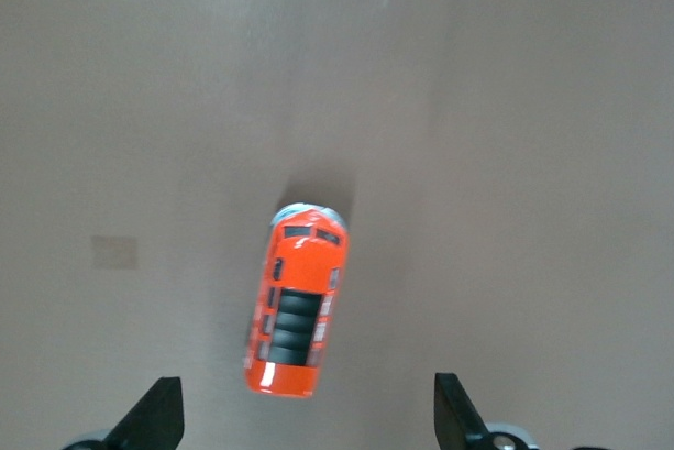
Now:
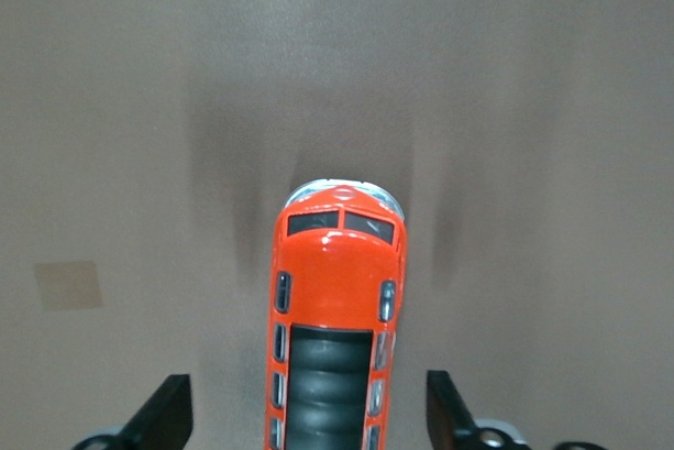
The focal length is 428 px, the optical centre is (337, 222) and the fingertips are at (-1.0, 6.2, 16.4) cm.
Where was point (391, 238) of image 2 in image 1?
[340, 243]
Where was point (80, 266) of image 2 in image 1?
[126, 240]
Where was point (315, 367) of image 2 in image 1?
[290, 312]
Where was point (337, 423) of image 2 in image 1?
[297, 344]
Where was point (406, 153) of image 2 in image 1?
[351, 191]
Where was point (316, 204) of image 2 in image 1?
[298, 220]
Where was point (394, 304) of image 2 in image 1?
[337, 280]
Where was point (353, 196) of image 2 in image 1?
[319, 218]
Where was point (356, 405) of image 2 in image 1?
[308, 334]
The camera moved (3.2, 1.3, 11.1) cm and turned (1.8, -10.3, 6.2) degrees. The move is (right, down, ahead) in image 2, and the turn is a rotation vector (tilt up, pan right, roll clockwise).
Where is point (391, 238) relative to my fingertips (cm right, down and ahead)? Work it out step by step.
Match in image 1: (340, 243)
Lens distortion: small
Corrected for the turn = (340, 243) rotated by (-1.8, 10.3, -6.2) degrees = (421, 252)
Shift in x = 421 − 391 = 30 px
Pixels from centre = 421 − 337 = 84 px
Depth = (focal length × move right − pixels from centre × move ahead) ÷ shift = (428 × 3.2 − 84 × 11.1) ÷ 30 = (1369.6 − 932.4) ÷ 30 = 437.2 ÷ 30 = 14.6 cm
Right of the camera = (x − centre x) × depth ÷ focal length = (391 − 337) × 14.6 ÷ 428 = 1.8 cm
Down from the camera = (y − centre y) × depth ÷ focal length = (238 − 222) × 14.6 ÷ 428 = 0.5 cm
Offset = (right, down, depth) − fingertips = (1.8, 0.5, 14.6) − (-1.0, 6.2, 16.4) = (2.8, -5.7, -1.8) cm
Would the fingertips close on that exact spot? no
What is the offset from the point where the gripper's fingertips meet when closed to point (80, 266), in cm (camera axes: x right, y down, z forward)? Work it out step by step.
Match in image 1: (126, 240)
Lens distortion: small
Corrected for the turn = (126, 240) rotated by (-1.8, 10.3, -6.2) degrees = (218, 269)
Shift in x = 218 − 80 = 138 px
Pixels from centre = 218 − 337 = -119 px
Depth = (focal length × move right − pixels from centre × move ahead) ÷ shift = (428 × 3.2 − (-119) × 11.1) ÷ 138 = (1369.6 − (-1320.9)) ÷ 138 = 2690.5 ÷ 138 = 19.5 cm
Right of the camera = (x − centre x) × depth ÷ focal length = (80 − 337) × 19.5 ÷ 428 = -11.7 cm
Down from the camera = (y − centre y) × depth ÷ focal length = (266 − 222) × 19.5 ÷ 428 = 2.0 cm
Offset = (right, down, depth) − fingertips = (-11.7, 2.0, 19.5) − (-1.0, 6.2, 16.4) = (-10.7, -4.2, 3.1) cm
Would the fingertips close on that exact spot? no
